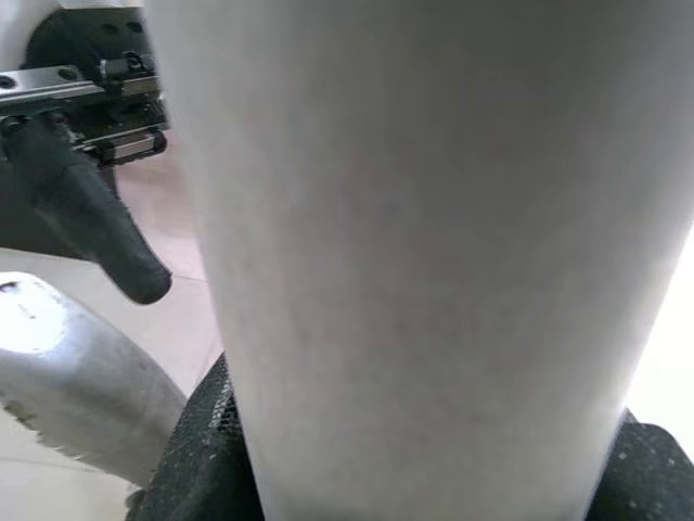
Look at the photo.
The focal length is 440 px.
[INFO] estimated 3D distance, point 110,347 to point 672,455 (millimeters): 347
[INFO] point 627,504 camera distance (millimeters): 61
[INFO] point 255,490 depth (from camera) (millimeters): 63
[INFO] camera-nearest of point 672,455 and point 110,347: point 672,455
[INFO] closest between point 629,327 and point 53,350: point 629,327
[INFO] Euclidean point 627,504–point 255,490 (millimeters): 52
